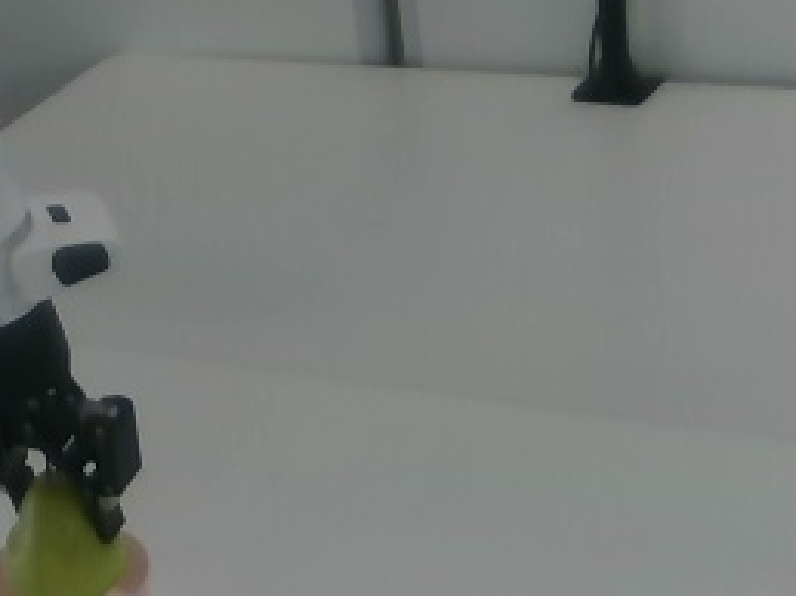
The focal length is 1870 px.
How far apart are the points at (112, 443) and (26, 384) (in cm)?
6.1
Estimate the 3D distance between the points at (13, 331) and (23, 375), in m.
0.03
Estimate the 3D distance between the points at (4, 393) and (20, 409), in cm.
3.9
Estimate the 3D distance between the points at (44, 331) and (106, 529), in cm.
14.6
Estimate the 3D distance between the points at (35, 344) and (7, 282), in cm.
4.9
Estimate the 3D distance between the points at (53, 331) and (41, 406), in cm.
4.7
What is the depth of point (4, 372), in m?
1.06
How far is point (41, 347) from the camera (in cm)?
107.2
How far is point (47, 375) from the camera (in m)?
1.08
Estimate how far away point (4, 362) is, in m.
1.06
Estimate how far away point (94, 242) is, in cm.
104.4
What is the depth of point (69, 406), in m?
1.09
